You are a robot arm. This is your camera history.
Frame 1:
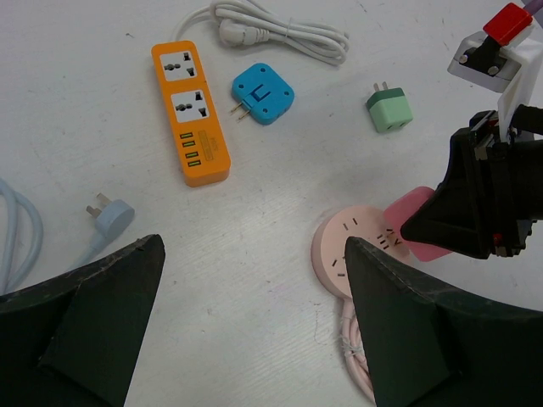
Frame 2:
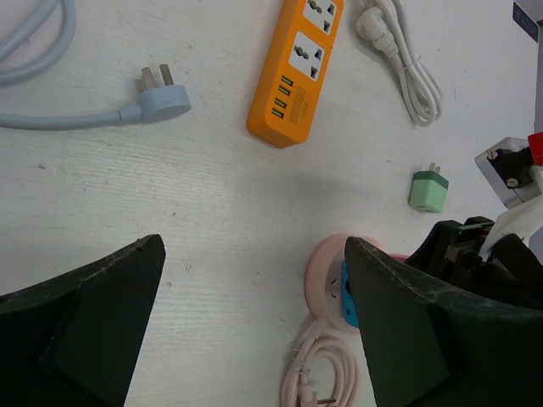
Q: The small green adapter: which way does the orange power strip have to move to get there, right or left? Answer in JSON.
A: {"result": "right"}
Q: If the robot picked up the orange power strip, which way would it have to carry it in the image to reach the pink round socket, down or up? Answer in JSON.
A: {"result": "down"}
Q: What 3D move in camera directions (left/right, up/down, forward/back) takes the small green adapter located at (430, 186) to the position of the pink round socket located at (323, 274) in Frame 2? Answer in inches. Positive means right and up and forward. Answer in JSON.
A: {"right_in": -5.8, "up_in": -3.5, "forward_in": -3.6}
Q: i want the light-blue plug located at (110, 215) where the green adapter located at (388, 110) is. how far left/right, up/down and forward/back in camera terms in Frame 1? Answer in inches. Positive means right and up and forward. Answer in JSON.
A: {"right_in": 11.5, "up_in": 4.9, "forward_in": 3.7}
